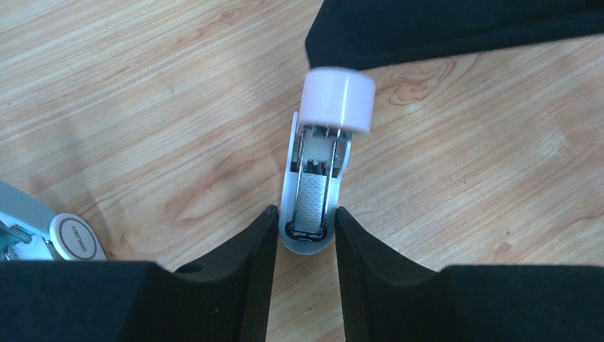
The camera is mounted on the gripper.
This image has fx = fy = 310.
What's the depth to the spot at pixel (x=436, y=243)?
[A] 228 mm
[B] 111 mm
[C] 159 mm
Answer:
[C]
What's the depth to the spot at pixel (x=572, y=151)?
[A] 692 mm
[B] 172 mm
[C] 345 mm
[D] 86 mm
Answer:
[B]
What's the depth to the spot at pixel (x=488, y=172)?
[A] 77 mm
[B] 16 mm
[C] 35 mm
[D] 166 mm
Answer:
[D]
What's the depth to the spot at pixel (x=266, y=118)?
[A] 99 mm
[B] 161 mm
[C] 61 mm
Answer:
[B]
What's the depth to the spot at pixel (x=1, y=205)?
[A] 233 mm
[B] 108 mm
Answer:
[B]
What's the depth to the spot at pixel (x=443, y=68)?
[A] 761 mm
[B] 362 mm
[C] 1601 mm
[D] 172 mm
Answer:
[D]
